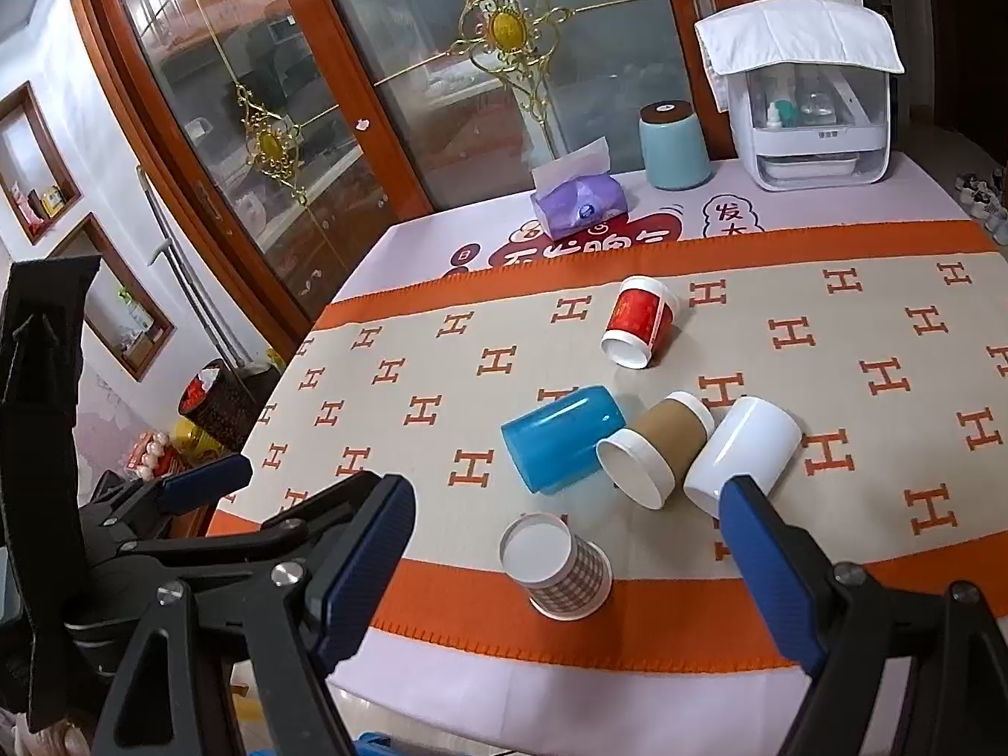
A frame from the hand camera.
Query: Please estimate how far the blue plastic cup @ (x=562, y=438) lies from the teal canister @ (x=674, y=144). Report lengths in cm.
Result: About 51.1 cm.
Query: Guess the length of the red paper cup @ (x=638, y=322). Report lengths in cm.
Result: About 9.7 cm.
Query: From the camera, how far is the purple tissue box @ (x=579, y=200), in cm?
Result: About 67.1 cm.
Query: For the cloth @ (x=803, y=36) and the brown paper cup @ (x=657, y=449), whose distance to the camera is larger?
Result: The cloth.
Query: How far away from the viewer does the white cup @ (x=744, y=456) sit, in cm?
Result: About 31.6 cm.
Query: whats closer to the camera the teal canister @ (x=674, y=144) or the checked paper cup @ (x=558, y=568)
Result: The checked paper cup.
